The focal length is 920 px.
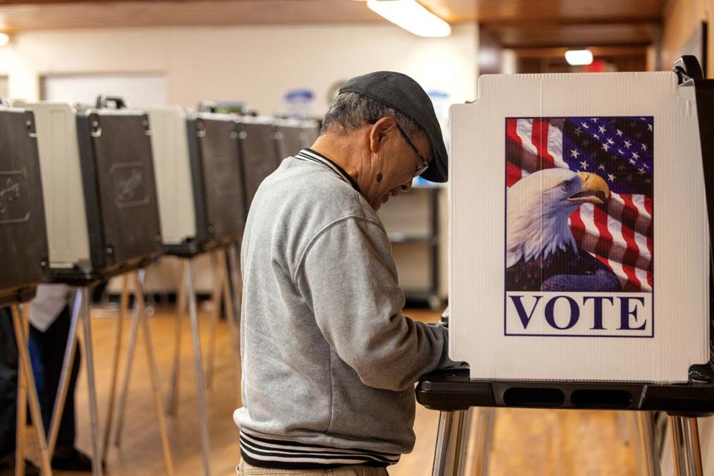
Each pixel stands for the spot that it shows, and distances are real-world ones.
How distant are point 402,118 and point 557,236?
0.29 m

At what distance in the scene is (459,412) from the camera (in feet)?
4.93

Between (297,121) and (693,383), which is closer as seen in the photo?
(693,383)

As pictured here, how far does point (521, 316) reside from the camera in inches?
51.8

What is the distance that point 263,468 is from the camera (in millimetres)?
1464

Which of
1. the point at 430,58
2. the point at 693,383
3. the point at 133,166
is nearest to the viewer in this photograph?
the point at 693,383

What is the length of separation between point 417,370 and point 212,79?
7.02m

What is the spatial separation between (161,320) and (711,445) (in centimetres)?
570

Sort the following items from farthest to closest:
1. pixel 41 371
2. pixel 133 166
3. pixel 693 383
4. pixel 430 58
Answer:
1. pixel 430 58
2. pixel 41 371
3. pixel 133 166
4. pixel 693 383

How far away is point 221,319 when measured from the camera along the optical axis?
24.5 feet

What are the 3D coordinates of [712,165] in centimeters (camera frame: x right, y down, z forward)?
(49, -10, 125)

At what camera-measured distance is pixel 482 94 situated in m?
1.31

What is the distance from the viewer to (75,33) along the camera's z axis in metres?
8.32

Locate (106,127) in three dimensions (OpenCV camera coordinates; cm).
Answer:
(-80, -35, 295)

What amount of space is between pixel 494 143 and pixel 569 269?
8.3 inches

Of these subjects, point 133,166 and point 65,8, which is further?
point 65,8

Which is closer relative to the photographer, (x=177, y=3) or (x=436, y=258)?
(x=177, y=3)

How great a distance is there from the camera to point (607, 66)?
12953mm

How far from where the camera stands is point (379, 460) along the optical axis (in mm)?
1473

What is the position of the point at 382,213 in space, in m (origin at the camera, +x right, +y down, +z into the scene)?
(0.21, -0.21, 7.82)

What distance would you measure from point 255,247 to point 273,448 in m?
0.32

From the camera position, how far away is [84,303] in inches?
113

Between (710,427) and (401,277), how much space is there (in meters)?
5.69
